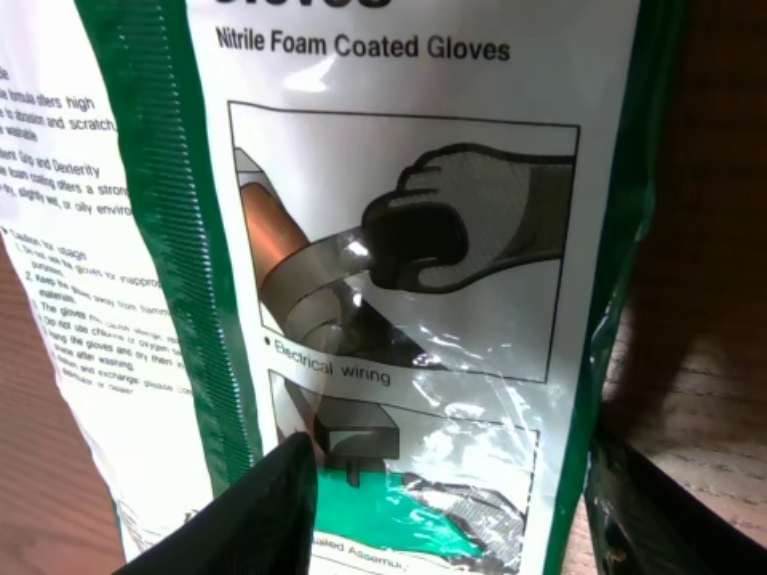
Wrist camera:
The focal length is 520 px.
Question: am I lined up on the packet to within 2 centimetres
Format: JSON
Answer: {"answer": false}

